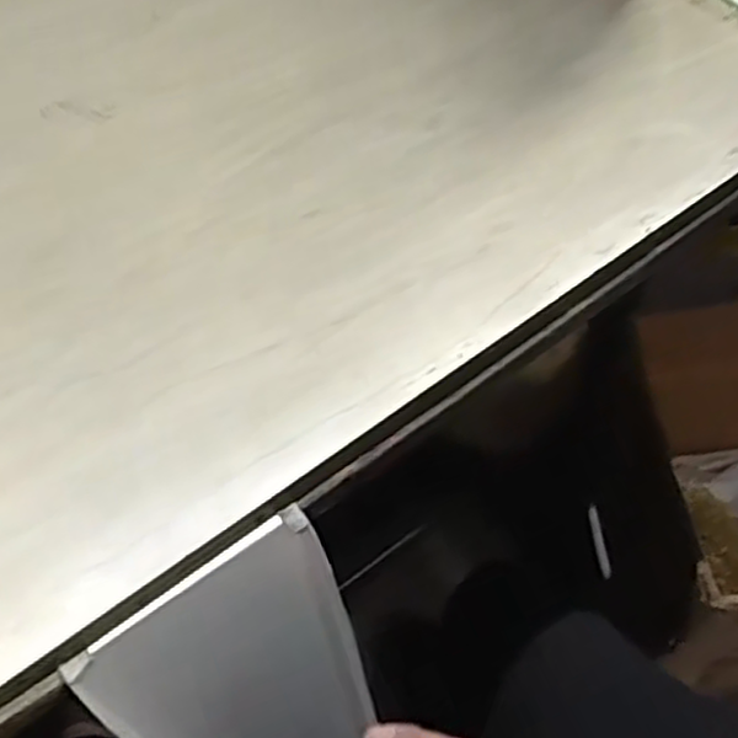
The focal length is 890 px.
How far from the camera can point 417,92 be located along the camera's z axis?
555mm

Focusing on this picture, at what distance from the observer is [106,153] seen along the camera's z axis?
0.529 m

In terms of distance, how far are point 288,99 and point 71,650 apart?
33.8 centimetres

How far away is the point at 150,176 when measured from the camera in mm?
515

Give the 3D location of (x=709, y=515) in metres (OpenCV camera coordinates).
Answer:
(0.480, 0.207, 1.249)

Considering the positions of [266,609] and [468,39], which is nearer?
[266,609]

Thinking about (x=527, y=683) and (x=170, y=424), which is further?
(x=527, y=683)

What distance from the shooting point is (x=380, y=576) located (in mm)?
1194

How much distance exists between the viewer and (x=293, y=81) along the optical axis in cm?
55.8

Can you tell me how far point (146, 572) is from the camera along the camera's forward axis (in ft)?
1.288

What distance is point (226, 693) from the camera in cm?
40.2

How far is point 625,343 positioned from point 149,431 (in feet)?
1.821

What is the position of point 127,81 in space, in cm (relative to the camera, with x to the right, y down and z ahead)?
(-15.4, -18.3, 57.2)

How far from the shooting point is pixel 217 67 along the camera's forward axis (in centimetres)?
57.2

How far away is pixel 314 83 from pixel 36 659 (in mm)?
363

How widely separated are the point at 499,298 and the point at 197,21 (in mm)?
296

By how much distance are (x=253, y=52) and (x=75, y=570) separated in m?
0.348

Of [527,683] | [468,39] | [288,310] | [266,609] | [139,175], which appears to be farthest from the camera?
[527,683]

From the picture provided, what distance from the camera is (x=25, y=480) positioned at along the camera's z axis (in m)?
0.414

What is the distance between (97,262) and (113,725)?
231 mm

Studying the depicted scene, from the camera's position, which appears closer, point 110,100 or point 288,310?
point 288,310

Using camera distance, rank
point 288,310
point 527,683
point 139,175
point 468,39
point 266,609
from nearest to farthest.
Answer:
point 266,609 → point 288,310 → point 139,175 → point 468,39 → point 527,683

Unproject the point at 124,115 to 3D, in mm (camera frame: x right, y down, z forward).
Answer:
(-150, -157, 554)
